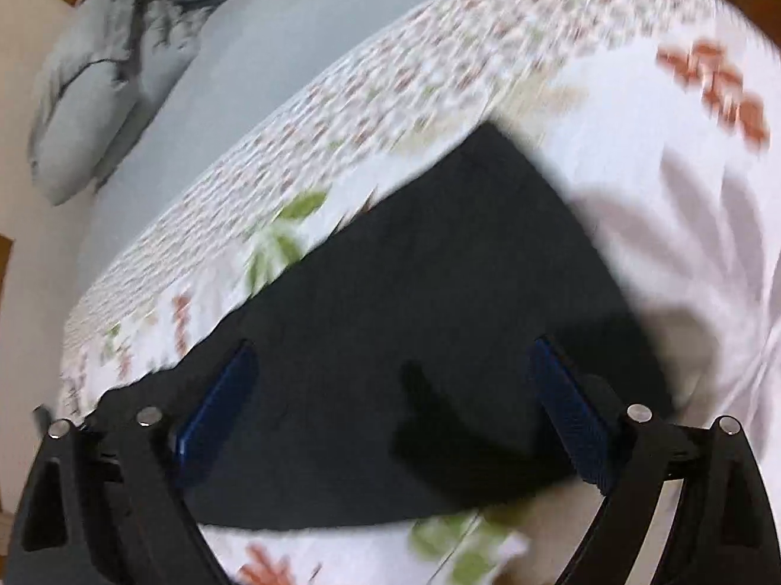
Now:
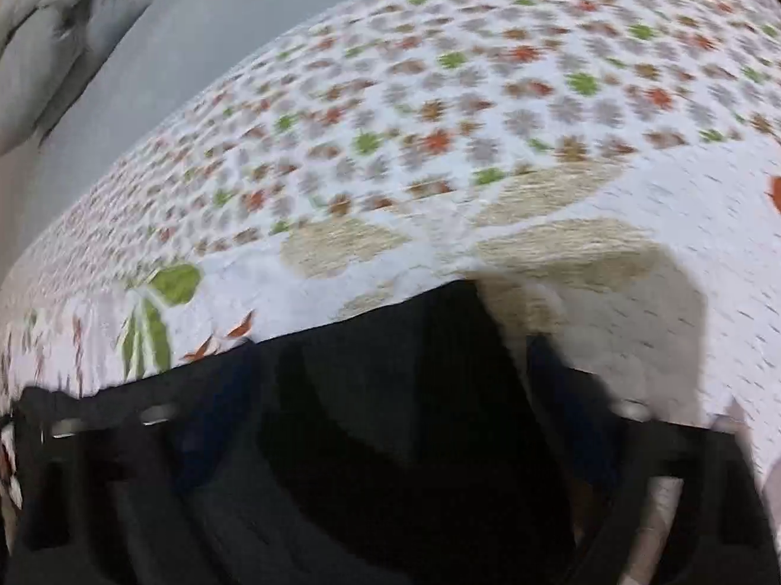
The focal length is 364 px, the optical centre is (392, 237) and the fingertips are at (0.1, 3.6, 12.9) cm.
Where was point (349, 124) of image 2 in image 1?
[415, 84]
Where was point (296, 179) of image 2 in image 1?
[389, 118]
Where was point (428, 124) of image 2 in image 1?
[461, 73]
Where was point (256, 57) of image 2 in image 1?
[336, 66]
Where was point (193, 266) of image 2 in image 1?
[319, 189]
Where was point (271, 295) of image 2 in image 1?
[386, 175]
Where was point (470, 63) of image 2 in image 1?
[478, 39]
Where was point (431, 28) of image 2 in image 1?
[452, 27]
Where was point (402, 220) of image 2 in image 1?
[457, 119]
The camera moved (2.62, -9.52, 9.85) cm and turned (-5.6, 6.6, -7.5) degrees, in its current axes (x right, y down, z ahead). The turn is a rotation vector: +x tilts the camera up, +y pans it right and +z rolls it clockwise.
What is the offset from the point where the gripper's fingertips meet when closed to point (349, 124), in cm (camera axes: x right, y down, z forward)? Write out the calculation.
Match in image 1: (415, 84)
Lens distortion: too large to triangulate
Depth: about 16.5 cm
Right of the camera: about -2.1 cm
Down from the camera: about -5.3 cm
From the fingertips = (right, down, depth) - fingertips = (-2.1, -5.3, 16.5) - (0.1, 3.6, 12.9) = (-2.2, -8.9, 3.6) cm
Between the fingers? no
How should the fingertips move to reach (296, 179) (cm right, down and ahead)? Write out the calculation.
Match in image 1: (389, 118)
Lens distortion: small
Corrected for the turn = (389, 118) rotated by (5.6, -6.6, 7.5) degrees = (365, 74)
Parallax in y = 74 - 179 = -105 px
Pixels from centre = 74 - 237 = -163 px
Depth = (focal length * move down - pixels from centre * move ahead) / parallax = (364 * (-9.52) - (-163) * 9.85) / (-105) = (-3465.28 - (-1605.55)) / (-105) = -1859.73 / (-105) = 17.7 cm
Right of the camera: about -4.8 cm
Down from the camera: about -3.0 cm
From the fingertips = (right, down, depth) - fingertips = (-4.8, -3.0, 17.7) - (0.1, 3.6, 12.9) = (-4.9, -6.6, 4.8) cm
Between the fingers? no
